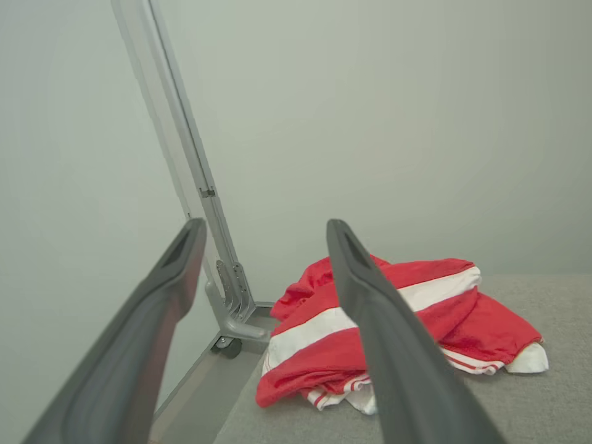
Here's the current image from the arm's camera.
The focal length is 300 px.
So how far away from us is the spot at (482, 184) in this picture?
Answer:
roughly 0.610 metres
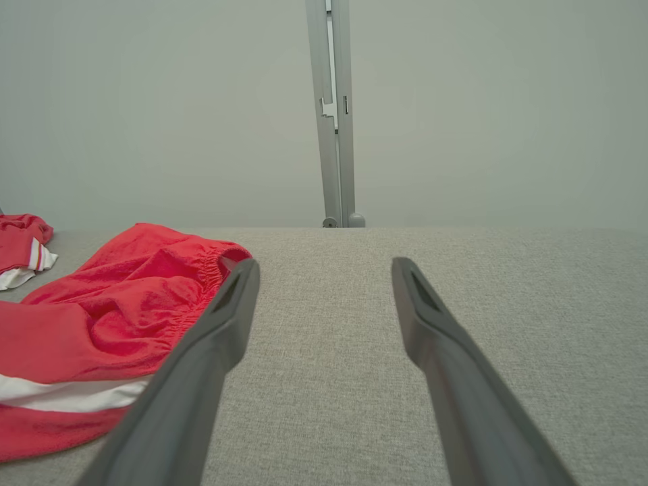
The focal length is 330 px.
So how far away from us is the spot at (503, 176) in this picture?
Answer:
roughly 0.600 metres
